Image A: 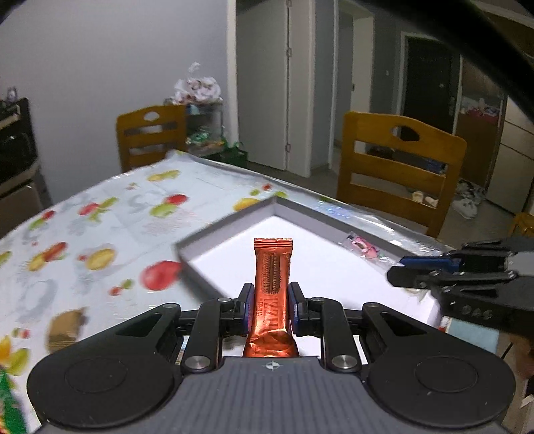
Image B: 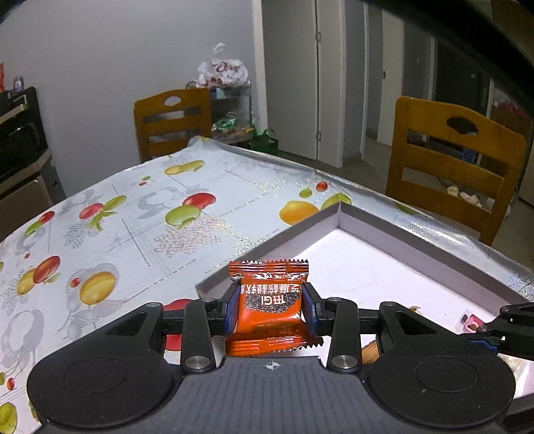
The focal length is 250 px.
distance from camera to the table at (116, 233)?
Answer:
12.7 in.
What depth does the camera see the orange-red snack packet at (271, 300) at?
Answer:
Depth: 5.5 in.
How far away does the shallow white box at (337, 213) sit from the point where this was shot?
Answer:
Its depth is about 11.6 in.
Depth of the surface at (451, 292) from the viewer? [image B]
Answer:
Maybe 8.1 in.
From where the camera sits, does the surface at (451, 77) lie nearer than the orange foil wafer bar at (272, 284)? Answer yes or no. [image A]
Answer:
no
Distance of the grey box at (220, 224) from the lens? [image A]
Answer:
Maybe 13.9 in.
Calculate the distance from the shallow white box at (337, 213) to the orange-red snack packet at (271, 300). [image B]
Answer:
Around 7.2 in, point to point.
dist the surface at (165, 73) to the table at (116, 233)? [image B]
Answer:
46.0 in or so.
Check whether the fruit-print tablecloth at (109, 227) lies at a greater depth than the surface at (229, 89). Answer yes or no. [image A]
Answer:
no
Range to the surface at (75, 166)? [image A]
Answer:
I'd say 40.8 in.
